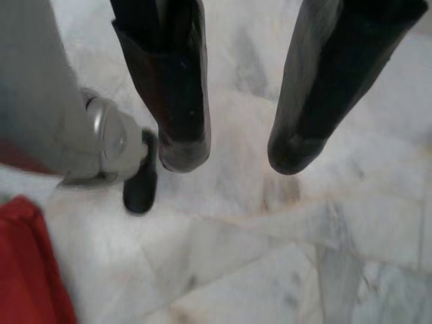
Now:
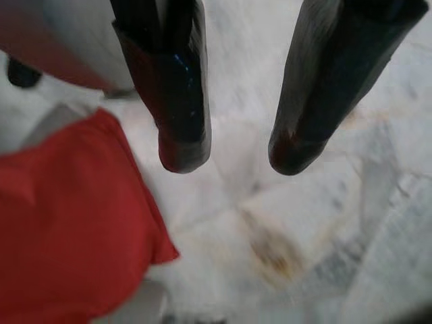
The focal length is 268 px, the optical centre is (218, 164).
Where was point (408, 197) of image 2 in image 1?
[377, 290]
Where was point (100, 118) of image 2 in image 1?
[14, 207]
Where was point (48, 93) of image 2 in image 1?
out of view
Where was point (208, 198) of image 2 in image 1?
[135, 296]
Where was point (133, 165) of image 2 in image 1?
[49, 259]
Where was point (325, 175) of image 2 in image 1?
[273, 265]
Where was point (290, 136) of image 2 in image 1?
on the gripper
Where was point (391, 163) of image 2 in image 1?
[350, 249]
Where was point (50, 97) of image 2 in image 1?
out of view
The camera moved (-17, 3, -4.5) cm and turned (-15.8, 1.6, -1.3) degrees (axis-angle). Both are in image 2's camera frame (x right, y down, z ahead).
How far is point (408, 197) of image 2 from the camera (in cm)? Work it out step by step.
Match in image 1: (377, 290)
Lens distortion: small
Without the rotation = (377, 290) rotated by (15.8, -1.6, 1.3) degrees = (353, 210)
Parallax in x = 353 - 408 = -55 px
Pixels from centre = 353 - 218 = 135 px
Depth = (focal length · move right - pixels from centre · move ahead) / parallax = (268 · (-17) - 135 · (-4.5)) / (-55) = (-4556 - (-607.5)) / (-55) = -3948.5 / (-55) = 71.8 cm
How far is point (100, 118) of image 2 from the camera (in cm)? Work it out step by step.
Match in image 1: (14, 207)
Lens distortion: small
Without the rotation = (14, 207) rotated by (15.8, -1.6, 1.3) degrees = (3, 128)
Parallax in x = 3 - 100 = -97 px
Pixels from centre = 3 - 218 = -215 px
Depth = (focal length · move right - pixels from centre · move ahead) / parallax = (268 · (-17) - (-215) · (-4.5)) / (-97) = (-4556 - 967.5) / (-97) = -5523.5 / (-97) = 56.9 cm
